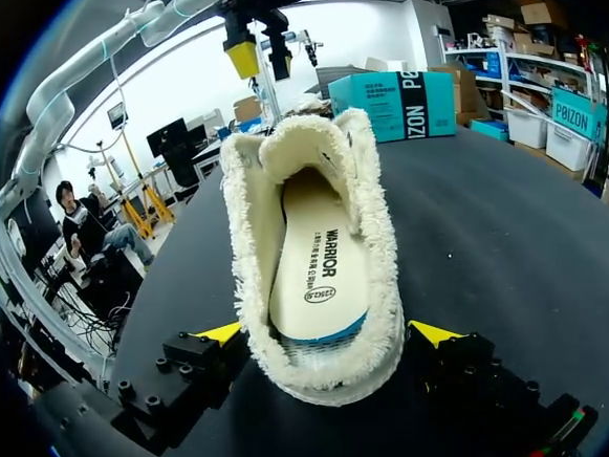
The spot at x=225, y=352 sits 2.8 in from the camera.
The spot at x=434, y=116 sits 14.1 in from the camera.
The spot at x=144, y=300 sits 7.4 in from the camera.
